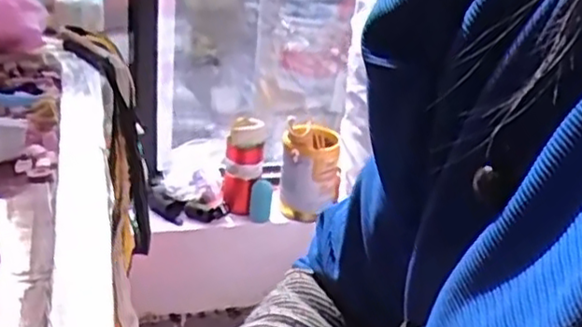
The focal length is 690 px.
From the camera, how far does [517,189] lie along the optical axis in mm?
198

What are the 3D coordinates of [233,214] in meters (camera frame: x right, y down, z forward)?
(-0.126, 0.111, 1.505)

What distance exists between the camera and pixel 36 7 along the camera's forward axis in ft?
2.774

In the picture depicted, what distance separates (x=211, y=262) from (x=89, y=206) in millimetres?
868

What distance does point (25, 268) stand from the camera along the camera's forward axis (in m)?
0.523

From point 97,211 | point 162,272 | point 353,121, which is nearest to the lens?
point 97,211

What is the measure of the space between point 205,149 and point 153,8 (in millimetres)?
321

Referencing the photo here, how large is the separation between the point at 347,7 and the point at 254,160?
0.607 m

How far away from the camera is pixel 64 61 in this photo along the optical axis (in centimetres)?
83.0

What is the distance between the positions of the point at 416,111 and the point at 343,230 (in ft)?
0.348

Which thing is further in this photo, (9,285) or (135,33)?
(135,33)

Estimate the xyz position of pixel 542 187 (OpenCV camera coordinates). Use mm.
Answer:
(70, 7, 191)

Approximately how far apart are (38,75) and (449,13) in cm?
64.6

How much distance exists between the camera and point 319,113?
6.566 feet

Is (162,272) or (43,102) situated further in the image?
(162,272)

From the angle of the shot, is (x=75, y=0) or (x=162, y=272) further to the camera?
(x=162, y=272)

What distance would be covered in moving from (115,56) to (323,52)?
118.5cm

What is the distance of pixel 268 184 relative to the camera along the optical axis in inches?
60.47

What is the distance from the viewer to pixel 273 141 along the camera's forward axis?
1.515m

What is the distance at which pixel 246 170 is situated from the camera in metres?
1.476

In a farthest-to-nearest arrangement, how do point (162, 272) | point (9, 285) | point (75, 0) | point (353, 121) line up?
1. point (162, 272)
2. point (353, 121)
3. point (75, 0)
4. point (9, 285)

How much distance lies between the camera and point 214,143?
4.975 feet

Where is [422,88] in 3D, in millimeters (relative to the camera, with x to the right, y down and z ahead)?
(45, -26, 237)
